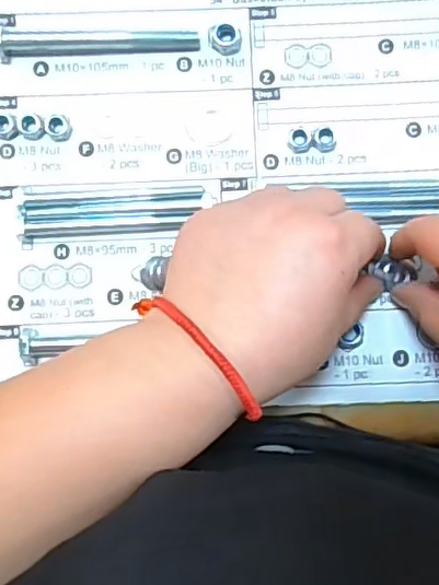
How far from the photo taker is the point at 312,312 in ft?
0.825

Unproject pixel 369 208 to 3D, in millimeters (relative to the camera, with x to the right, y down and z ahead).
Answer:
(82, -46, 332)

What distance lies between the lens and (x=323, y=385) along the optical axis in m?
0.334

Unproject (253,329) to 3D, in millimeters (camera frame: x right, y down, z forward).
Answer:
(14, 15, 250)

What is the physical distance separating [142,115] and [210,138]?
4.0 cm

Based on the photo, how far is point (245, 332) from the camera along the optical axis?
0.821ft

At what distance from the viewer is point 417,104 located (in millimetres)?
334

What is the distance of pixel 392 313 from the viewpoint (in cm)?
33.1

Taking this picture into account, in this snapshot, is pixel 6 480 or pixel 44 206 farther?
pixel 44 206

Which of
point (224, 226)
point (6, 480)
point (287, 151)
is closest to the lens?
point (6, 480)

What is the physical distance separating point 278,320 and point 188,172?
0.127 m

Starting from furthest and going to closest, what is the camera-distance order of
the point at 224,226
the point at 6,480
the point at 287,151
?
1. the point at 287,151
2. the point at 224,226
3. the point at 6,480

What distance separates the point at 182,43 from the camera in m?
0.341

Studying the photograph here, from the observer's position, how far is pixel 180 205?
1.124 ft

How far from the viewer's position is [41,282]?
0.343 meters

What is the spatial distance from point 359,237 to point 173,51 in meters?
0.162

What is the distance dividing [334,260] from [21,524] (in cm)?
15.2

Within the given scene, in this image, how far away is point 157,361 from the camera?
0.817 ft

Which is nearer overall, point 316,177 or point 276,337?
point 276,337

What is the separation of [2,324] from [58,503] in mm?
137

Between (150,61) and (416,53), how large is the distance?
150mm

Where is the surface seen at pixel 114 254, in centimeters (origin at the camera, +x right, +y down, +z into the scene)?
(-5.7, -2.1, 34.2)

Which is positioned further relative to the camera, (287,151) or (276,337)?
(287,151)
